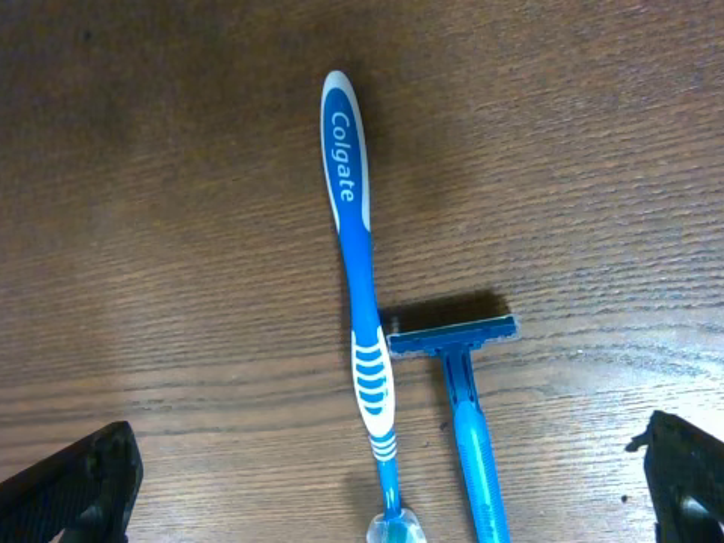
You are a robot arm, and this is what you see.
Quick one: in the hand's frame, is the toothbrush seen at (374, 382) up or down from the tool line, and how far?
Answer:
down by 0.029 m
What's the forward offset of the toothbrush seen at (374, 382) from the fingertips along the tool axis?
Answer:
approximately 0.059 m
